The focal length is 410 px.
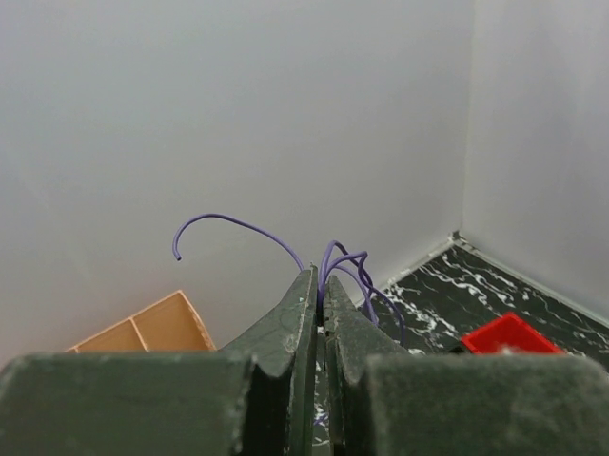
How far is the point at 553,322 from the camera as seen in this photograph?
794 millimetres

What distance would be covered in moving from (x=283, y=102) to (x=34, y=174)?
364 millimetres

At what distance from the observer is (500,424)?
29mm

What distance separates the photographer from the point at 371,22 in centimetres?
69.7

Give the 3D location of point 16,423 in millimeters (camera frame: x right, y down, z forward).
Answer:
(-22, 15, 32)

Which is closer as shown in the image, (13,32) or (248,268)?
(13,32)

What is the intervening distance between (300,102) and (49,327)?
518 mm

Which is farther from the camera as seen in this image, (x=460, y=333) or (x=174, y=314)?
(x=460, y=333)

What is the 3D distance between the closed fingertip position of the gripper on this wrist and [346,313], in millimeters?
50

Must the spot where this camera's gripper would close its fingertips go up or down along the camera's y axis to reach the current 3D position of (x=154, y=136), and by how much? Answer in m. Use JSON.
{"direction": "up", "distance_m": 0.149}

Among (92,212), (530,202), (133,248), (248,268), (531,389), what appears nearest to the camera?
(531,389)

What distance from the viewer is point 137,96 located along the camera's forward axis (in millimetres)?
560

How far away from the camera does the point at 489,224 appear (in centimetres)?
99.1

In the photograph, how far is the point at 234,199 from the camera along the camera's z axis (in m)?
0.70

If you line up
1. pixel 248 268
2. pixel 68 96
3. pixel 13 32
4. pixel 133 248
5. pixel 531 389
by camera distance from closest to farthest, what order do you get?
1. pixel 531 389
2. pixel 13 32
3. pixel 68 96
4. pixel 133 248
5. pixel 248 268

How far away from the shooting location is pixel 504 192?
0.91 metres

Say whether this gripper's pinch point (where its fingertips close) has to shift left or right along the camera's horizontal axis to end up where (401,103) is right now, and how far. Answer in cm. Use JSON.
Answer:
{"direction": "right", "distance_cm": 18.5}

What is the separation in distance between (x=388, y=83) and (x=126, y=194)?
0.50 metres

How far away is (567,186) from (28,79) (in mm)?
881

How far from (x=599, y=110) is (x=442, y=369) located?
823 millimetres

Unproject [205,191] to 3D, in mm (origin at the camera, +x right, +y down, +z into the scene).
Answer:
(-157, -58, 664)

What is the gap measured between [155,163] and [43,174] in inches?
5.46

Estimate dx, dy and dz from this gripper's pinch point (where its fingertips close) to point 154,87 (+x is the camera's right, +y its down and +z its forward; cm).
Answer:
(-20.8, -20.9, 41.9)

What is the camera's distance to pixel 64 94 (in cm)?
51.8

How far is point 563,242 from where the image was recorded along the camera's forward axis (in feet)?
2.71

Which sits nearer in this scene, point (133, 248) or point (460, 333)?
point (133, 248)

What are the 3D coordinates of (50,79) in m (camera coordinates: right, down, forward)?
(-0.302, -0.178, 0.504)
